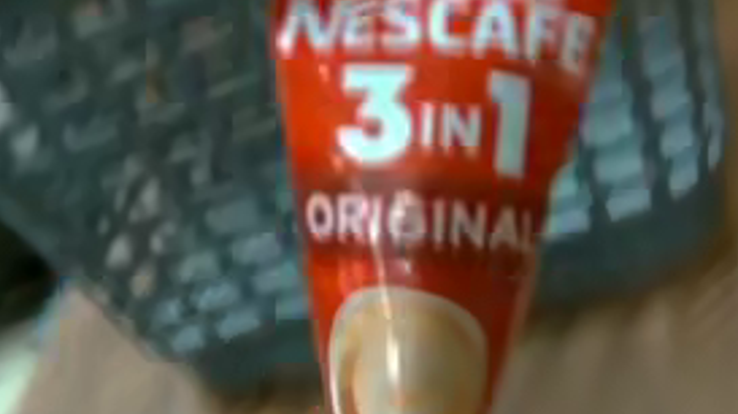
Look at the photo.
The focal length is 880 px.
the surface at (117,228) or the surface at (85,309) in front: surface at (117,228)
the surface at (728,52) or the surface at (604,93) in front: surface at (604,93)
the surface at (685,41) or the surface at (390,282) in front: surface at (390,282)
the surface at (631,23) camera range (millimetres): 364
